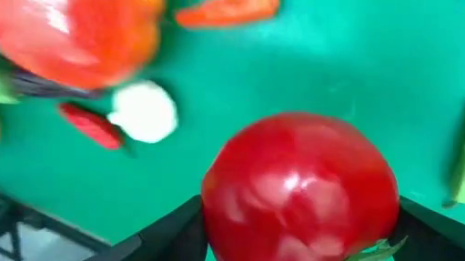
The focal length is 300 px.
Which side of the fingers is the red tomato at <301, 208> on, and how far over, in cm?
Answer: The sideways correction needed to align the end effector with the red tomato at <301, 208> is 0.4 centimetres left.
Per the end effector's camera, does it need to go up or down to point at the red tomato at <301, 208>?
Answer: In image space, the end effector points at the red tomato at <301, 208> after moving up.
